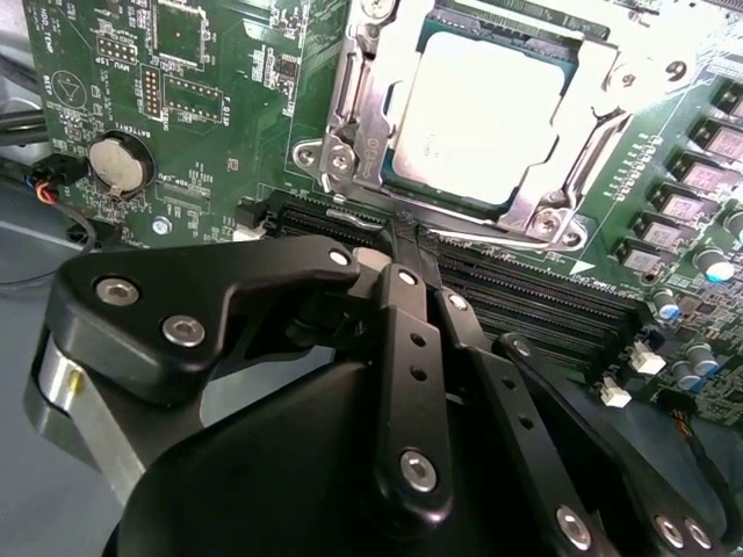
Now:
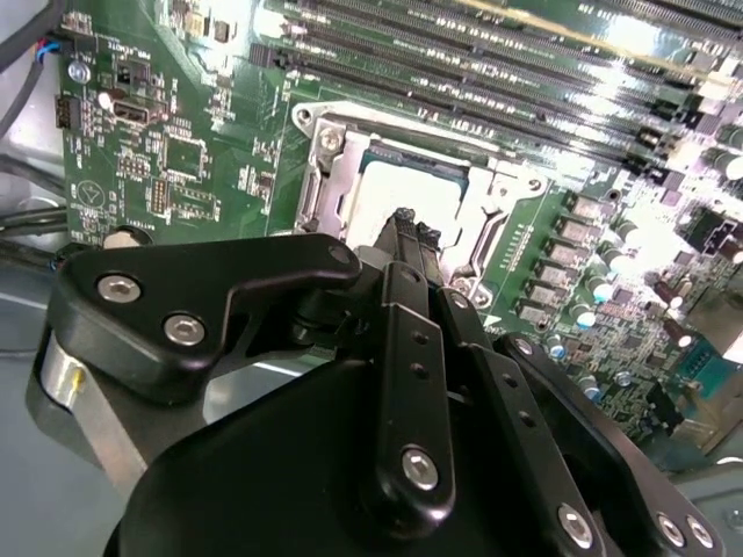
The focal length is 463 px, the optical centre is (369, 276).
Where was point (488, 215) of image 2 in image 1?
[599, 118]
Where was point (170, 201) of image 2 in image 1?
[166, 98]
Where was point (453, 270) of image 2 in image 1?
[538, 199]
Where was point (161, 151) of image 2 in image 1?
[150, 25]
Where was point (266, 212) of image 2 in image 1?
[289, 113]
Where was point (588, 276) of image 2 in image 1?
[730, 212]
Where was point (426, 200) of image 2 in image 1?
[509, 95]
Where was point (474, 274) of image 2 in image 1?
[567, 204]
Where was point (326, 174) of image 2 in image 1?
[370, 55]
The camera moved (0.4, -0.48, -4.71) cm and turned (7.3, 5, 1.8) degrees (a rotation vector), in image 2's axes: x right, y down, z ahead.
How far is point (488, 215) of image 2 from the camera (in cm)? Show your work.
Same point in image 1: (599, 118)
Lens distortion: small
Corrected for the turn = (599, 118) rotated by (-7.3, -5, -1.8) degrees = (540, 180)
Shift in x = 540 - 488 = 52 px
Pixels from centre = 540 - 369 = 171 px
Depth = (focal length * move right - pixels from centre * move ahead) / shift = (463 * 0.4 - 171 * (-4.71)) / 52 = (185.2 - (-805.41)) / 52 = 990.61 / 52 = 19.1 cm
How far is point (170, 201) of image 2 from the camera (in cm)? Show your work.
Same point in image 1: (166, 98)
Lens distortion: small
Corrected for the turn = (166, 98) rotated by (-7.3, -5, -1.8) degrees = (120, 164)
Shift in x = 120 - 170 = -50 px
Pixels from centre = 120 - 369 = -249 px
Depth = (focal length * move right - pixels from centre * move ahead) / shift = (463 * 0.4 - (-249) * (-4.71)) / (-50) = (185.2 - 1172.79) / (-50) = -987.59 / (-50) = 19.8 cm
